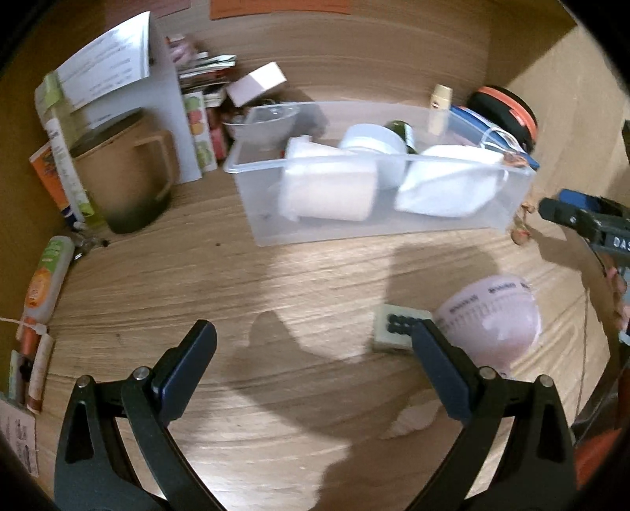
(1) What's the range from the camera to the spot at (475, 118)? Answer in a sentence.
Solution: From the look of it, the spot at (475, 118) is 298 mm from the camera.
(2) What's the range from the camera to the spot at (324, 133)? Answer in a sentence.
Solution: From the look of it, the spot at (324, 133) is 275 mm from the camera.
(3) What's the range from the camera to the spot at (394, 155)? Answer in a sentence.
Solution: From the look of it, the spot at (394, 155) is 137 mm from the camera.
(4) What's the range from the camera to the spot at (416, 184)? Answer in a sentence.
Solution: From the look of it, the spot at (416, 184) is 157 mm from the camera.
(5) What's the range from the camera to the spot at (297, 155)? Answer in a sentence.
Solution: From the look of it, the spot at (297, 155) is 154 mm from the camera.
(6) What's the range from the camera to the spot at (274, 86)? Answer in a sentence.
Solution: From the look of it, the spot at (274, 86) is 249 mm from the camera.
